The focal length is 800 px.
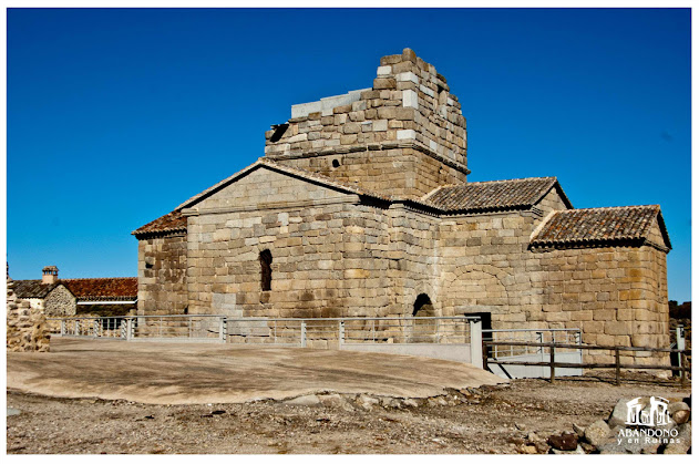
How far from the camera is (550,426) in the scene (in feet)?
44.3

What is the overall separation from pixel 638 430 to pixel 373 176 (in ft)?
55.1

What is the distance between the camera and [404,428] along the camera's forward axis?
1225cm

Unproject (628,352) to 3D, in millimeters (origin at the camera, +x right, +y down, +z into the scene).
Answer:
(8170, 3533, 23370)

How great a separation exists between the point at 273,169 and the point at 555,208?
32.5 feet

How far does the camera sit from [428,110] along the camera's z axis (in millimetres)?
28574

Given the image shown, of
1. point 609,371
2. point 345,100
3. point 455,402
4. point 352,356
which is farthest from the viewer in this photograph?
point 345,100

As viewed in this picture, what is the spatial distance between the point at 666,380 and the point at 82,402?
15.9 meters

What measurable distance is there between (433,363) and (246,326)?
300 inches

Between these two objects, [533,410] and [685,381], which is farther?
[685,381]

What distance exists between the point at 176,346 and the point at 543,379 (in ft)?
31.9

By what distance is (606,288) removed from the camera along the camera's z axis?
24.0 metres

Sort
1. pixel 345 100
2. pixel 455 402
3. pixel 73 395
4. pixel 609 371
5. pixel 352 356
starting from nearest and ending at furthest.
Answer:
pixel 73 395
pixel 455 402
pixel 352 356
pixel 609 371
pixel 345 100

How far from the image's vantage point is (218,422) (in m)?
11.6

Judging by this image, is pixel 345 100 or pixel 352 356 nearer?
pixel 352 356

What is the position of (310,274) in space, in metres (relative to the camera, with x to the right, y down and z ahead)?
(-1.16, 1.26, 23.89)

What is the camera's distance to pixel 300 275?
24.1 meters

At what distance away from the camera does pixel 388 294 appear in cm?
2393

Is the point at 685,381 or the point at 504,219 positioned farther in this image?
the point at 504,219

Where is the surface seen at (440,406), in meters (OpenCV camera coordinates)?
(1.69, 3.26, 14.90)

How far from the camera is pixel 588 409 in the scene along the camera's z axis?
1580 centimetres

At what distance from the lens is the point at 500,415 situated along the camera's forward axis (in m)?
14.6

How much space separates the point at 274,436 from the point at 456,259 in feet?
52.8
